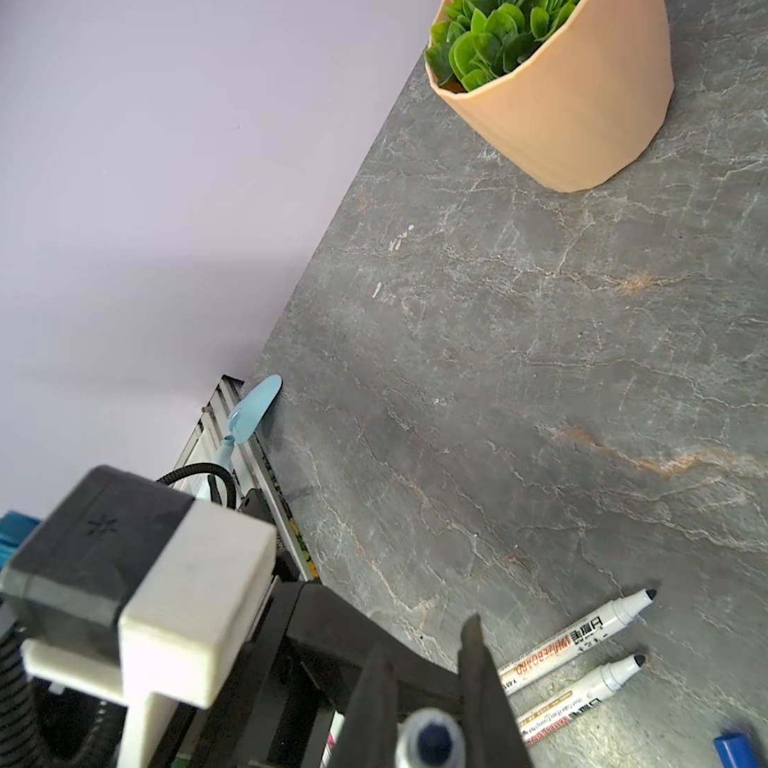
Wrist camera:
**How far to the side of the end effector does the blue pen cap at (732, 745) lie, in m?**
right by 0.137

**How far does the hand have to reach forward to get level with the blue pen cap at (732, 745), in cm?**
5.9

